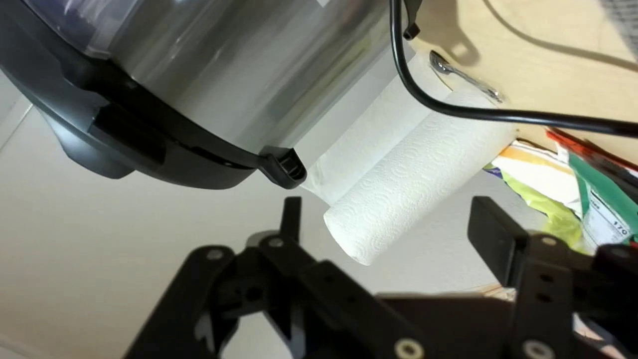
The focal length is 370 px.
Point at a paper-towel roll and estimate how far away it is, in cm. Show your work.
Position in the image: (450, 145)
Edges: (393, 148), (441, 201)
Span in pixels = sqrt((441 - 393)^2 + (201 - 148)^2) = 72 px
Physical span ≈ 10.1 cm
Depth = focal length * physical span / span in pixels = 370 * 10.1 / 72 = 51.9 cm
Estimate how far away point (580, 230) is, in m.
0.43
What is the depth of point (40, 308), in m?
1.08
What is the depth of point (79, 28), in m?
0.21
